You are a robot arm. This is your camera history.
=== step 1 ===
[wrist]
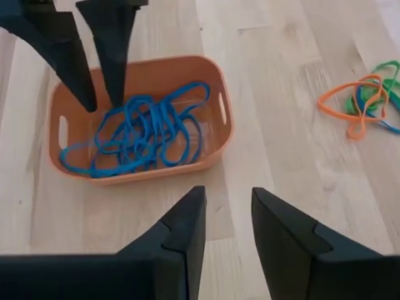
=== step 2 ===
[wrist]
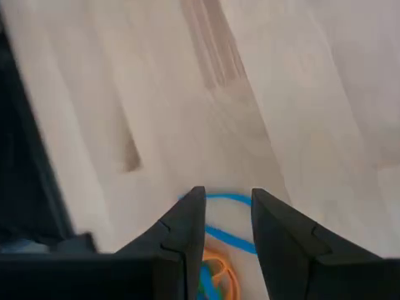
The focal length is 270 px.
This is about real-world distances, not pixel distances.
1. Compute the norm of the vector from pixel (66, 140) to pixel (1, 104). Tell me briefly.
Roughly 8.8 cm.
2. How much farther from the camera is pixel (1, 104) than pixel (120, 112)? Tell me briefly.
Roughly 5.4 cm.
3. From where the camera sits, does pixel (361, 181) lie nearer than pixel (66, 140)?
yes
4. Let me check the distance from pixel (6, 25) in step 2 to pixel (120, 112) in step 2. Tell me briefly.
Around 14.3 cm, point to point.
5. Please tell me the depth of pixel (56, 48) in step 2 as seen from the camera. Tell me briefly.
About 22.1 cm from the camera.
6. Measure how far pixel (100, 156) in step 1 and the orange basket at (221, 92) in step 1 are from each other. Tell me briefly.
~13.7 cm
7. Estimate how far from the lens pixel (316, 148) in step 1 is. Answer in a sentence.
It's 27.7 cm away.
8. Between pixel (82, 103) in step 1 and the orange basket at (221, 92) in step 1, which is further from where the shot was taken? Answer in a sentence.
That would be the orange basket at (221, 92) in step 1.
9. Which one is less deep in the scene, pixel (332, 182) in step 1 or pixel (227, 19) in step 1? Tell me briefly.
Pixel (332, 182) in step 1, by the look of it.
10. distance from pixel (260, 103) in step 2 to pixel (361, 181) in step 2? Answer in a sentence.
My estimate is 7.0 cm.
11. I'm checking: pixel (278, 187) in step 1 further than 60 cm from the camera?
no
